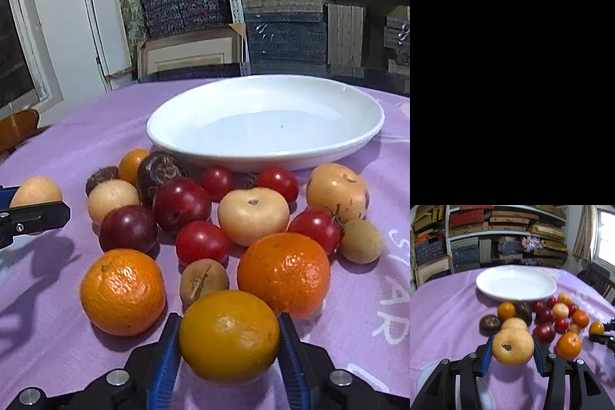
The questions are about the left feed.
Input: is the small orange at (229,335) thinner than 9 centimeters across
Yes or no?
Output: Yes
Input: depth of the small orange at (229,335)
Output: 9.9 centimeters or so.
